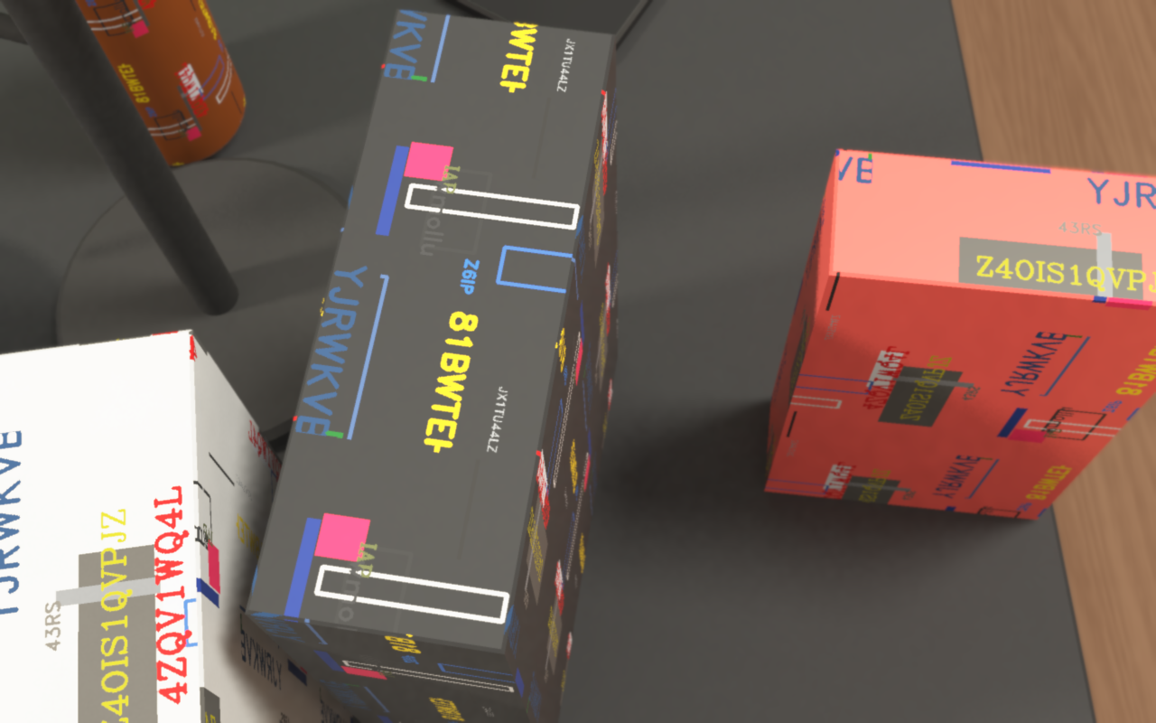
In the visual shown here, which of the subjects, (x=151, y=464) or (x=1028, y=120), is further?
(x=1028, y=120)

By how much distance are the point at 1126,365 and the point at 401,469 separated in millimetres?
200

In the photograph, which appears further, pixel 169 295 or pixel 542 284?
pixel 169 295

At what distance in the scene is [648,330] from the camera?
1.795 feet

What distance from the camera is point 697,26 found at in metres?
0.600

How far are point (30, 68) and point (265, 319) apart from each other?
0.167 meters

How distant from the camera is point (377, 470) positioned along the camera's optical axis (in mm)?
313

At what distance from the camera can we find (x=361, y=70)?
596 mm

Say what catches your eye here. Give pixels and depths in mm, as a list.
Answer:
- box [456,383]: 320 mm

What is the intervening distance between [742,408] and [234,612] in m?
0.242

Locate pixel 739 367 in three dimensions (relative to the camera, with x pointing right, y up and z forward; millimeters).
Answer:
(60, -2, 540)

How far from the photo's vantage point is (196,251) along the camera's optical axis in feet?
1.627

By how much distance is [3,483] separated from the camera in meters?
0.324

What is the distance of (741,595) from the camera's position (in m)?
0.507

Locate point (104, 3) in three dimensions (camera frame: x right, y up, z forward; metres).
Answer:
(-0.157, 0.119, 0.480)

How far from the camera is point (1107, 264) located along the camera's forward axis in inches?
14.01

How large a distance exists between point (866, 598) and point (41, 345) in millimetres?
322

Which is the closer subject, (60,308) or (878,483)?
(878,483)
